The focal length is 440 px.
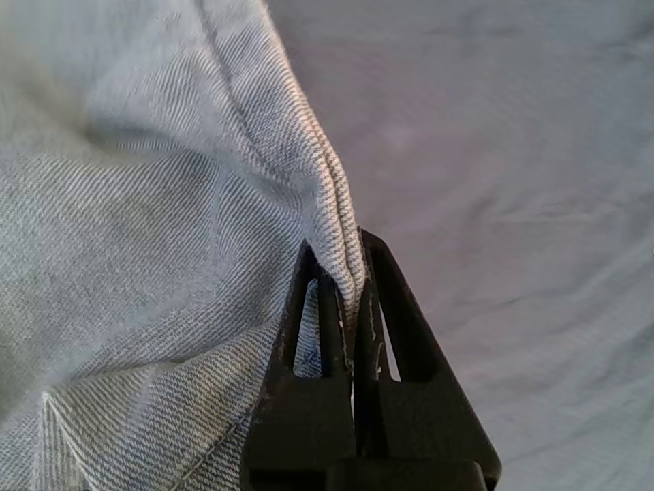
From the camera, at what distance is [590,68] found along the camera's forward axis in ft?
1.081

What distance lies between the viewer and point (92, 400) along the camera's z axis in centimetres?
15.5

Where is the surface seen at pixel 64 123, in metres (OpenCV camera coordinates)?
(-0.126, -0.059, 0.202)

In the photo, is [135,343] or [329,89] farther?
[329,89]

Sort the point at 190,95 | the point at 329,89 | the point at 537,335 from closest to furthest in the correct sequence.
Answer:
the point at 190,95
the point at 329,89
the point at 537,335

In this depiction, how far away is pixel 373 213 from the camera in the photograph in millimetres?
277

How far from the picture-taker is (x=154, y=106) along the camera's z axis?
0.588 feet

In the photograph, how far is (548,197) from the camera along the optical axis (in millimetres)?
337

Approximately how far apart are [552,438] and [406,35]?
0.343 m

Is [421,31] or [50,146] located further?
[421,31]

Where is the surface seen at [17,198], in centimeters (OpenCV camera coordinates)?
(-13.9, -2.1, 18.9)

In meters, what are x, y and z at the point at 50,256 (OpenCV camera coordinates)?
(-0.128, 0.005, 0.194)

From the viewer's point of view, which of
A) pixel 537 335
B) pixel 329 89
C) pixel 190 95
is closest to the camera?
pixel 190 95

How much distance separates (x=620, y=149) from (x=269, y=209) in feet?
1.047

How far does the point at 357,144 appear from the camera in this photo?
265mm

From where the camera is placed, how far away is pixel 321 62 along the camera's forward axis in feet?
0.814

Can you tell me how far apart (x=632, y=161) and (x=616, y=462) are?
0.269 metres

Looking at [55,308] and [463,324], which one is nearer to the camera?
[55,308]

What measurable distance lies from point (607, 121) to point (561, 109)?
4.9 centimetres

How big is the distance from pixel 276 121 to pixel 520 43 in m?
0.230

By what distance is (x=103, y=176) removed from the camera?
193 mm

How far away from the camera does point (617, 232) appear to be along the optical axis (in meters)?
0.368

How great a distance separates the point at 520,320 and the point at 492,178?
0.114m
